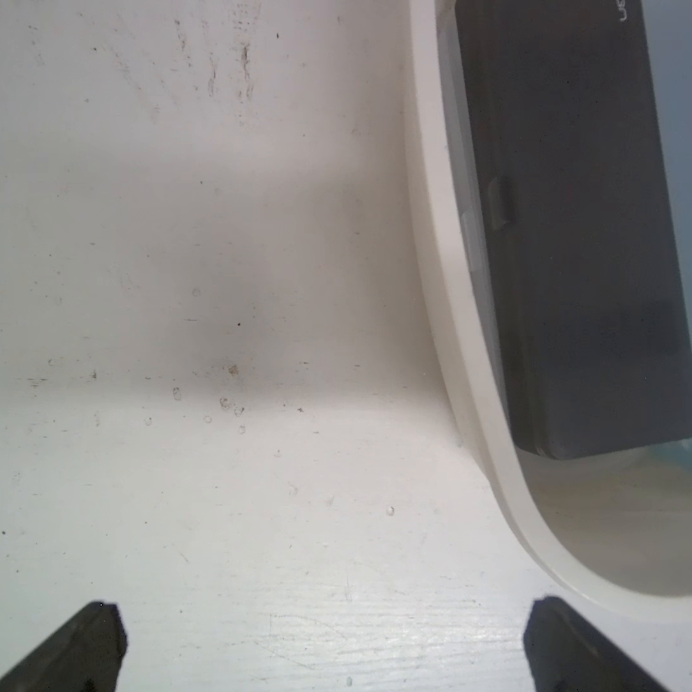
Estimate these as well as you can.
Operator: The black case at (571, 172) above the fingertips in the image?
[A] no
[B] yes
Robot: [B] yes
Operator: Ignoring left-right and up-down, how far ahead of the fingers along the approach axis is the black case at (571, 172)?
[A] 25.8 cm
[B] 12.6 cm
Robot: [B] 12.6 cm
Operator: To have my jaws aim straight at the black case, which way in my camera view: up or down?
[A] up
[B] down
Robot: [A] up
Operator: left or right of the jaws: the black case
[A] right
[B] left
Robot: [A] right
